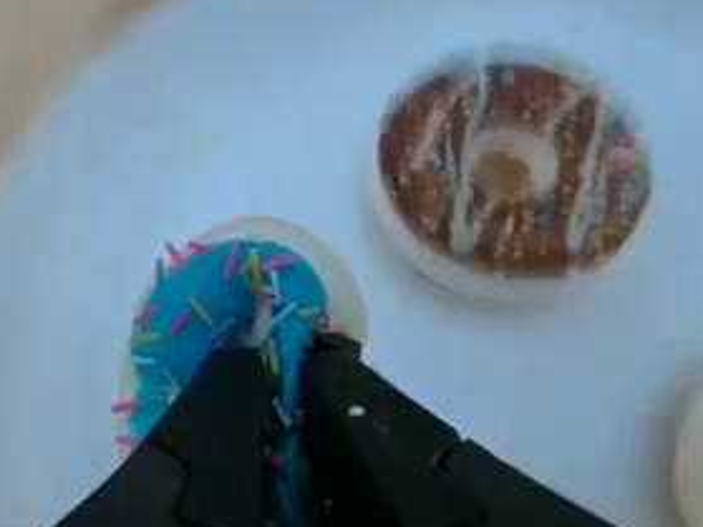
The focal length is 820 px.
Judging from the image, how far is pixel x=69, y=455 from pixel x=371, y=409? In cm, please. Tell me briefly. Answer: 5.9 cm
What's the depth to pixel x=69, y=455? In cm, please. Answer in a sentence. Answer: I'd say 12.0 cm.
Range to pixel x=371, y=409? In cm, please. Tell me briefly. Answer: Estimated at 8.4 cm.
Let me check the distance from pixel x=79, y=402 to pixel x=490, y=155. In cm, please. Tell me briefly. Answer: Around 7.5 cm.
Compute the depth of pixel x=605, y=308 in camera coordinates. In cm, please. Tell me briefly. Answer: 13.9 cm, roughly.
What's the distance from my viewpoint to pixel x=656, y=34? In cm, please. Tell me briefly. Answer: About 14.7 cm from the camera.
Taking depth into account, what's the distance between pixel x=656, y=34 and pixel x=515, y=336? In cm, please. Answer in a sentence. Answer: I get 5.7 cm.
what depth is pixel x=490, y=155 at
In cm, please. Answer in a sentence. Answer: That's 13.4 cm.
